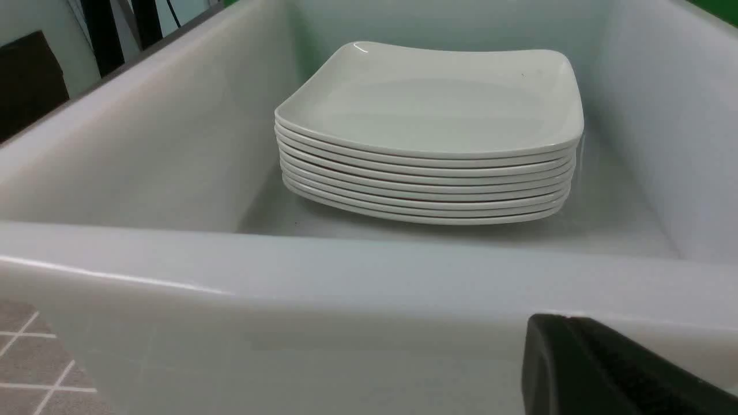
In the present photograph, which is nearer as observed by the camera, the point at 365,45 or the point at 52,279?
the point at 52,279

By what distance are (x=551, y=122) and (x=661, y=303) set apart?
28.8cm

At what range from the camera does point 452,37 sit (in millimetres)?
586

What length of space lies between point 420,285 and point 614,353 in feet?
0.23

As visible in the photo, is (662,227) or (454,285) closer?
(454,285)

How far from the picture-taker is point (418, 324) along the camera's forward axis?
0.15 metres

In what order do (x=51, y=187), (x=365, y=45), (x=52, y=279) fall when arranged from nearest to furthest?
(x=52, y=279), (x=51, y=187), (x=365, y=45)

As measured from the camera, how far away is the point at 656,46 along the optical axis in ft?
1.52

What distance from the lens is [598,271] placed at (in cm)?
15.7

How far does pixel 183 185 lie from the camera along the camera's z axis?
0.35 meters

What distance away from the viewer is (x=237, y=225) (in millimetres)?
434

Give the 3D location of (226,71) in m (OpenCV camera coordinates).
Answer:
(-0.116, -0.115, 0.418)

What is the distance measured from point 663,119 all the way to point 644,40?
0.331 ft

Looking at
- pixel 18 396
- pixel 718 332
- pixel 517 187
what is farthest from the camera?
pixel 517 187

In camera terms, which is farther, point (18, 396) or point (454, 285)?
point (18, 396)

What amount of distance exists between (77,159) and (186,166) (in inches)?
4.00

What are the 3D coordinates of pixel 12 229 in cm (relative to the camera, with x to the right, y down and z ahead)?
(-12.7, 0.6, 18.5)

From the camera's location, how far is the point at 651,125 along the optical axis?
1.505ft

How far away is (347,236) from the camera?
42.1 centimetres

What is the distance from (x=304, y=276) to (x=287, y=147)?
25.8 cm

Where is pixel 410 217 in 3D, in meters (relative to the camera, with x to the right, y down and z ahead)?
(0.031, 0.002, 0.399)

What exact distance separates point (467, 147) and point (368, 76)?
6.74 inches

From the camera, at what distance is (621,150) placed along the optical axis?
0.51 meters
